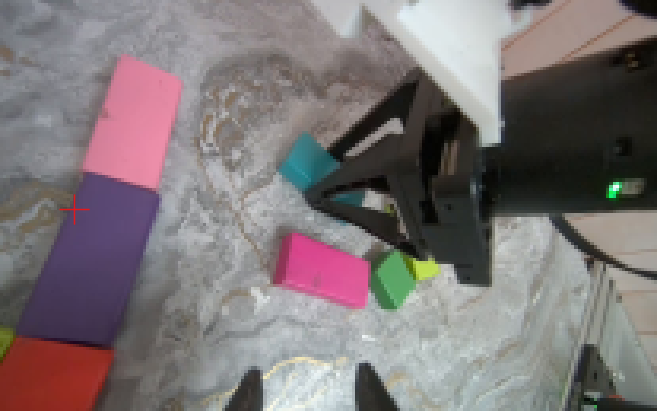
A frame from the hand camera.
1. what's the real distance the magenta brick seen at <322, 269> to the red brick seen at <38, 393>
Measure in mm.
121 mm
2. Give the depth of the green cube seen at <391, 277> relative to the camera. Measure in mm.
187 mm from the camera.
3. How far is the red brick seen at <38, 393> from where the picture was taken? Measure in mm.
It's about 80 mm away.
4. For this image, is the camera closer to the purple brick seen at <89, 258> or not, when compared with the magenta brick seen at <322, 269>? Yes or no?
Yes
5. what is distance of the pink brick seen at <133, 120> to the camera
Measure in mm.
I'd estimate 121 mm.
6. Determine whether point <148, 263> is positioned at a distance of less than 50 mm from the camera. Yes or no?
No
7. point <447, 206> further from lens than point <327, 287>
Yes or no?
No
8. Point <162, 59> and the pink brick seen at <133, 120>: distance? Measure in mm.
Roughly 52 mm.
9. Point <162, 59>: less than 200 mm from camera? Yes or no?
Yes
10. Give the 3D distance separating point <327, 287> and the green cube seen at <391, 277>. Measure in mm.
approx 54 mm
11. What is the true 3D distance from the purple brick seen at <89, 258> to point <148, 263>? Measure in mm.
approx 25 mm
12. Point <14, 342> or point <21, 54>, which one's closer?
Pretty sure it's point <14, 342>.
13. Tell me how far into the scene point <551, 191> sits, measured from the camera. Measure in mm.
I'd say 105 mm.
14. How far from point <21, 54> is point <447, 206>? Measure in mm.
They're about 190 mm apart.
